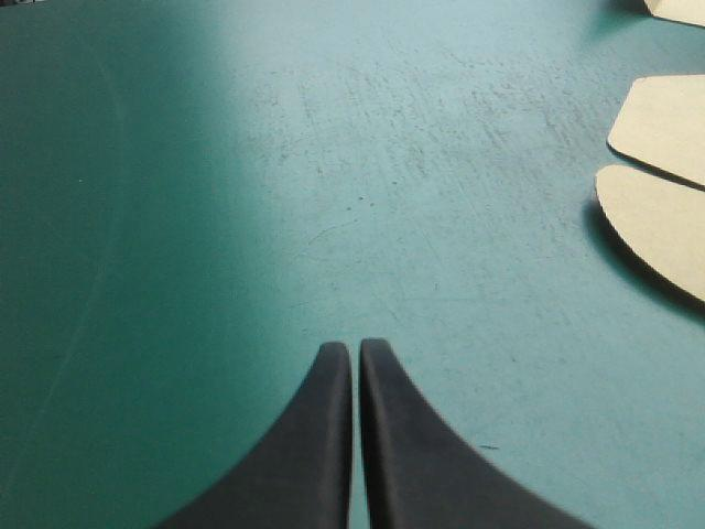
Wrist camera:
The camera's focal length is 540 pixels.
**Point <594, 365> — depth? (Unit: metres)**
About 0.292 m

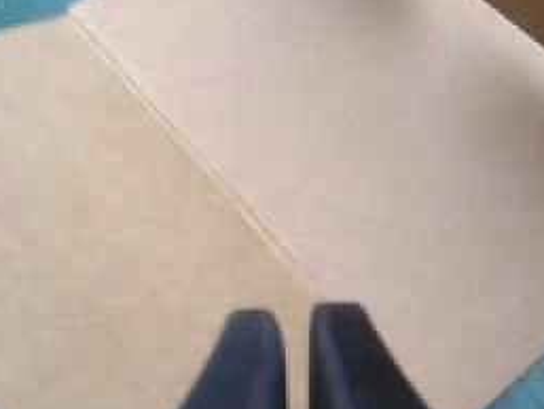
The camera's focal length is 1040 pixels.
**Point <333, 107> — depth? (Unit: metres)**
About 0.317 m

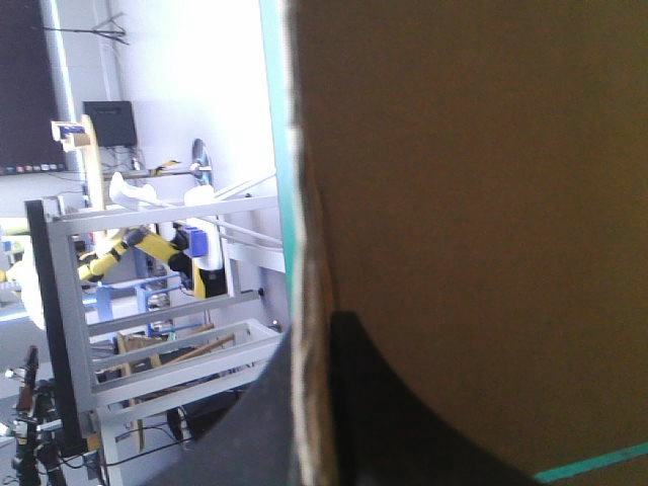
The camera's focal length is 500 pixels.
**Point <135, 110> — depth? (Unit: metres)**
About 4.477 m

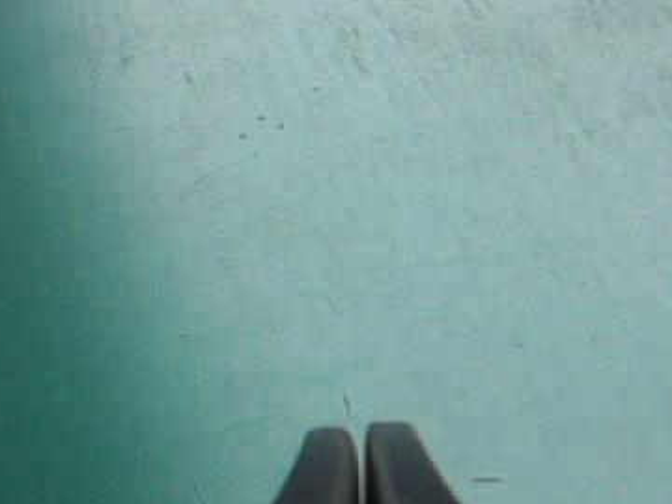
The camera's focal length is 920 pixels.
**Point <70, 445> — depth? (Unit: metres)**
About 0.296 m

